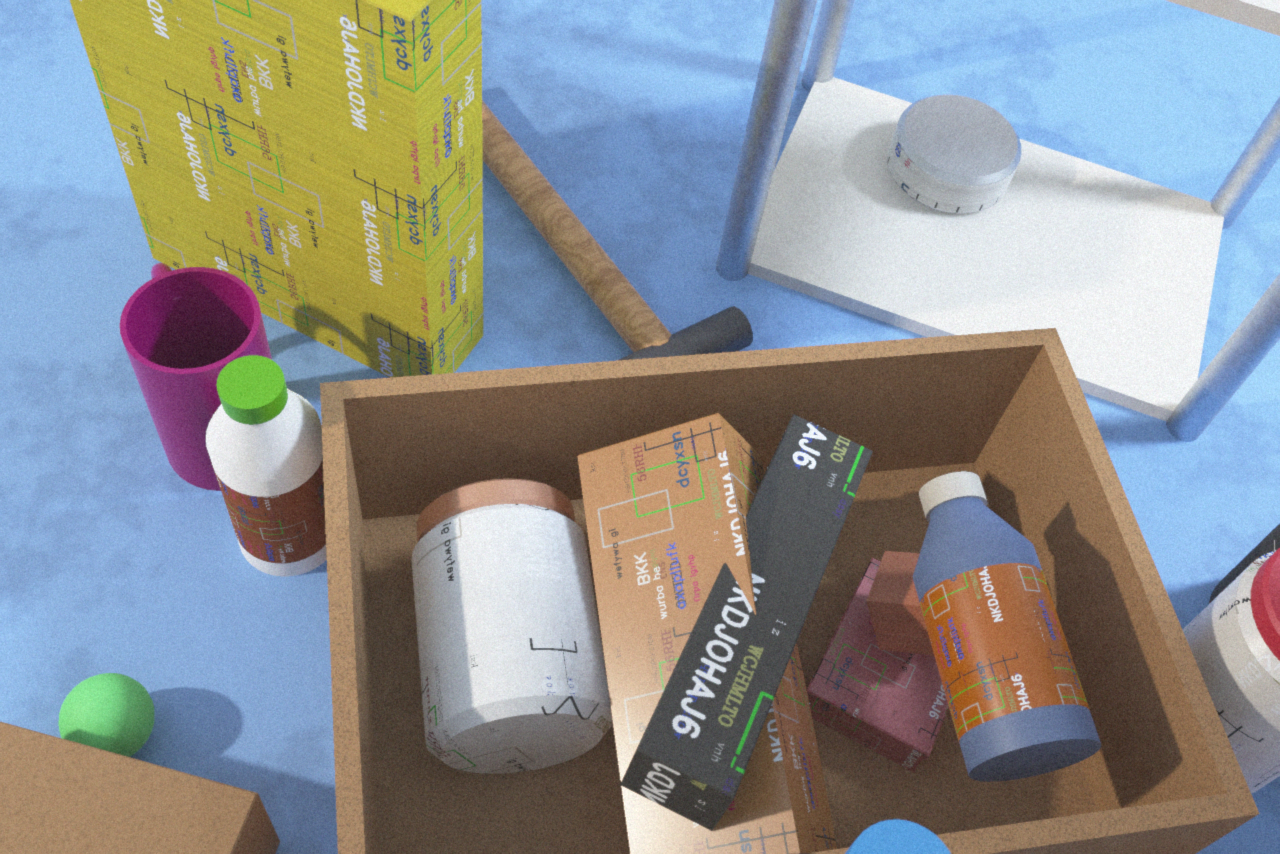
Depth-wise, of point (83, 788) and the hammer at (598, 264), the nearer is point (83, 788).
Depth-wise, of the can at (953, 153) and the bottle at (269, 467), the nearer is the bottle.
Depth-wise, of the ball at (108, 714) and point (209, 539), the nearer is the ball at (108, 714).
